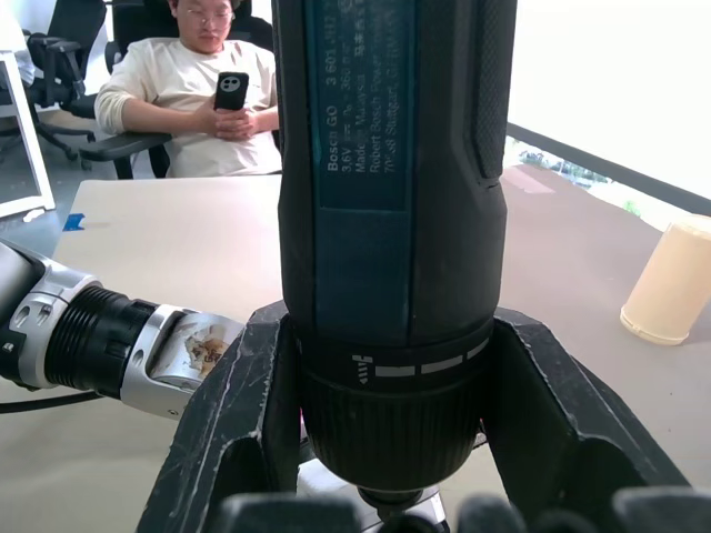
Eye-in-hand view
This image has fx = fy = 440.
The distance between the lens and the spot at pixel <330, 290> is 69 millimetres.
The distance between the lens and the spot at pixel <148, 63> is 1274 millimetres.
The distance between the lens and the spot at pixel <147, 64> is 1274 millimetres.
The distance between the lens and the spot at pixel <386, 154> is 61 millimetres.
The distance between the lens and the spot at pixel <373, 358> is 70 millimetres.
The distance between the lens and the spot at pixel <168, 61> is 1274 millimetres.
